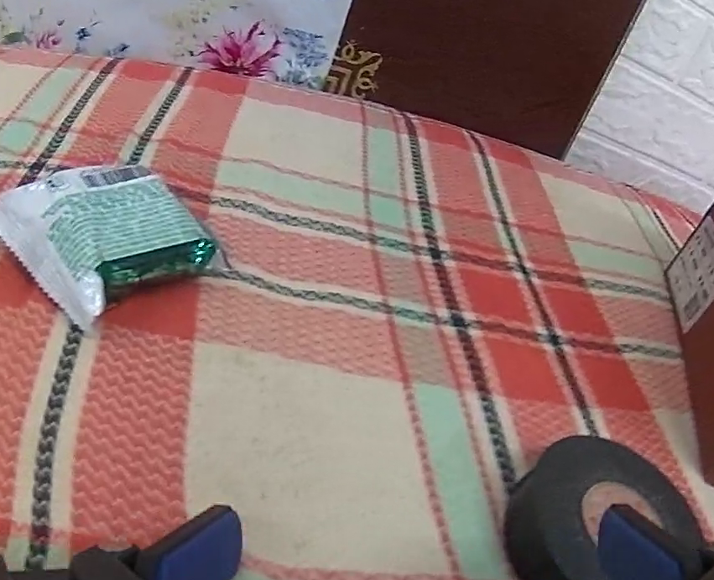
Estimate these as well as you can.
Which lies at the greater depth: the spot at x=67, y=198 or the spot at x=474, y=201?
the spot at x=474, y=201

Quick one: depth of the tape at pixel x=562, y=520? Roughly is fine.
7 inches

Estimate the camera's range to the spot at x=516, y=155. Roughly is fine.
17 inches

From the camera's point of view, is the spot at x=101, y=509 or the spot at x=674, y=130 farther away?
the spot at x=674, y=130

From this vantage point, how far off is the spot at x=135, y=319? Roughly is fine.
8 inches

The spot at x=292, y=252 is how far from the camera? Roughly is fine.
11 inches

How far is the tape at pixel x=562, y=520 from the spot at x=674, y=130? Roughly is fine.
18 inches

